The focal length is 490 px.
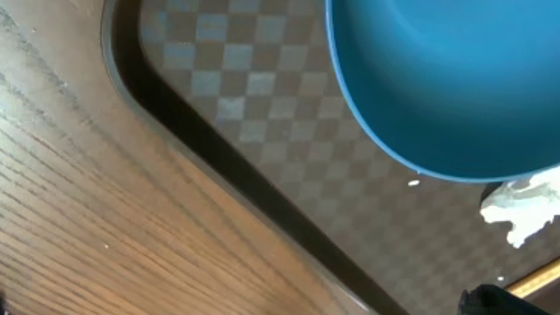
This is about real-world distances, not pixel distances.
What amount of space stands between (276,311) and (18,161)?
0.188m

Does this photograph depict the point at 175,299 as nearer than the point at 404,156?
No

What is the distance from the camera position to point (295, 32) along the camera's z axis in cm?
21.0

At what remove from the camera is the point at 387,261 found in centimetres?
32.5

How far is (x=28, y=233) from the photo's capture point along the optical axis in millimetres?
227

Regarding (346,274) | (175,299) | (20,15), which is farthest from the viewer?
(346,274)

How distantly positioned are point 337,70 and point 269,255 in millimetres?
151

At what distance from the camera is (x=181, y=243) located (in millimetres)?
261

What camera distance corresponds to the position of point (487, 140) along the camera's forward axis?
0.768 feet

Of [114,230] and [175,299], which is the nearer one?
[114,230]

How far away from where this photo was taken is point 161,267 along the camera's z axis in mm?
267

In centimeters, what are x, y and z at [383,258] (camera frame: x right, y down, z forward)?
(6.4, 6.4, 32.1)

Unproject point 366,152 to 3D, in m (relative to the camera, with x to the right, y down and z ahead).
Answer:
(0.044, -0.003, 0.263)

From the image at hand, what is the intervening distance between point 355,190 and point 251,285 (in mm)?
87

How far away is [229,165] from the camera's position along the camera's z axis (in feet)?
0.782

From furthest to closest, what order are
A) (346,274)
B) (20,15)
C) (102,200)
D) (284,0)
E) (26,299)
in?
1. (346,274)
2. (26,299)
3. (102,200)
4. (284,0)
5. (20,15)

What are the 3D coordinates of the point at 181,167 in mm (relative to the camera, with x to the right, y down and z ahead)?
(-47, 5, 232)

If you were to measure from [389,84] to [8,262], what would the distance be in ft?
0.661

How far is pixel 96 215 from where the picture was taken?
234 mm

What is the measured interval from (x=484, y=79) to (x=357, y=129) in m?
0.064

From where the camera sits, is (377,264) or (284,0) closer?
(284,0)

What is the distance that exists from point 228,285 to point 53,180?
125 millimetres

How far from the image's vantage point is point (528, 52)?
24.4 cm
